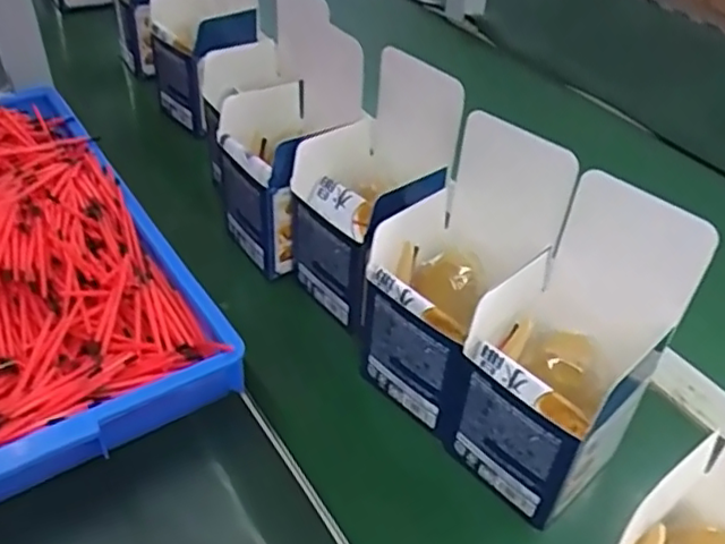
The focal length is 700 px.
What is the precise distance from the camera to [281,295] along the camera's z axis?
22.79 inches

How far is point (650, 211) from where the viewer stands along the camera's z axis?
14.46 inches

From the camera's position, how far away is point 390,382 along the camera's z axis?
0.480 meters

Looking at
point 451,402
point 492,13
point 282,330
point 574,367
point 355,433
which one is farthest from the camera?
point 492,13

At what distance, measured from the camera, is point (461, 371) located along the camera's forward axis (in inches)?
16.25

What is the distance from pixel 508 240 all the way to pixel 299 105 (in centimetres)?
21.4

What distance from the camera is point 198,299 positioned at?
1.558 ft

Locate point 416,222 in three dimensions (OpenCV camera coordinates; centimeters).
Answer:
(3.6, -3.3, 46.6)

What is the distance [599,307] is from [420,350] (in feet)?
0.363

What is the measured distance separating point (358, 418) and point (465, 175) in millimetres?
189

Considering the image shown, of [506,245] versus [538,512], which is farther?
[506,245]

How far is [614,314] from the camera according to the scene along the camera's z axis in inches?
16.00

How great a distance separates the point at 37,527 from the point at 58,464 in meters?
0.041

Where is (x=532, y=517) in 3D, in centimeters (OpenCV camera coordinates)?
(10.3, 14.8, 41.9)

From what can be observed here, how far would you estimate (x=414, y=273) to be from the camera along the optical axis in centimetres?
47.5

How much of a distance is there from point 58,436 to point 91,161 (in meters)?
0.239

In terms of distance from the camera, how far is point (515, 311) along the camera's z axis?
0.425m

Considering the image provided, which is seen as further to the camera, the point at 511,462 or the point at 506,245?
the point at 506,245

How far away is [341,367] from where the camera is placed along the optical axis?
1.726 feet

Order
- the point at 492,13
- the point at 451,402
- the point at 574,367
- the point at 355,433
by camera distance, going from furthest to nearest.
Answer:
1. the point at 492,13
2. the point at 355,433
3. the point at 451,402
4. the point at 574,367

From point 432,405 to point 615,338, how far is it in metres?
0.123

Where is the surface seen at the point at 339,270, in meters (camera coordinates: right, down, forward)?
(-0.017, -0.001, 0.507)

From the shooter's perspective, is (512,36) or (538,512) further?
(512,36)
